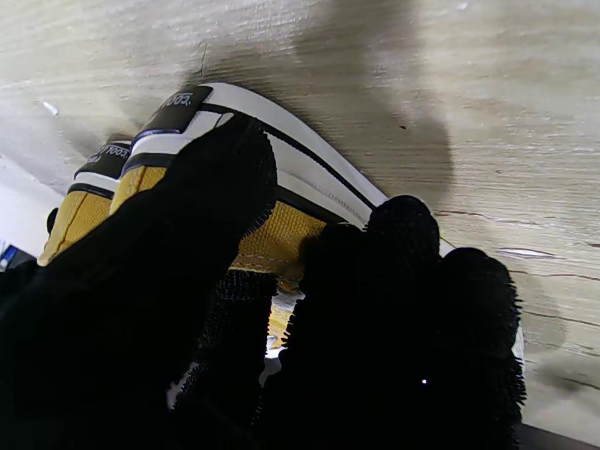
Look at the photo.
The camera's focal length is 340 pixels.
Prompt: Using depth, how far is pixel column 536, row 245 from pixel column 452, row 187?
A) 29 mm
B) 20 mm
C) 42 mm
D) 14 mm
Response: C)

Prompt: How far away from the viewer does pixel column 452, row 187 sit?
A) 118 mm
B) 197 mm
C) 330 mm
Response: A)

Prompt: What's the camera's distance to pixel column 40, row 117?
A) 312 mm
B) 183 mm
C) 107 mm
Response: B)

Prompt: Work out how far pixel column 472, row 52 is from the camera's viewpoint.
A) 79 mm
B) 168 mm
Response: A)

